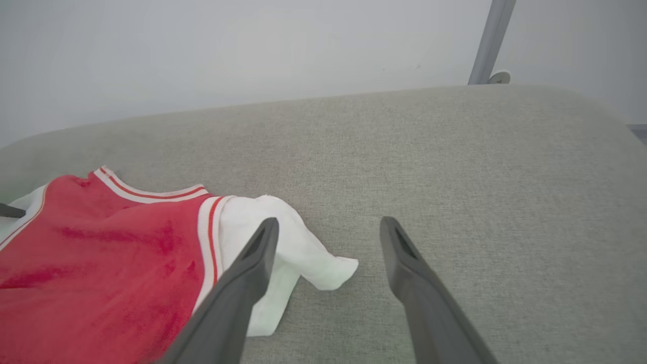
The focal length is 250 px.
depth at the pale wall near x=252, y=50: 466 millimeters
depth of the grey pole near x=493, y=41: 459 millimeters
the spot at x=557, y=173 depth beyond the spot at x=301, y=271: 66 millimeters
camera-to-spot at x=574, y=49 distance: 487 millimeters
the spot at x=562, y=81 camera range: 543 millimeters
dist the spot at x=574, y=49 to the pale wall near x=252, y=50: 650 millimeters
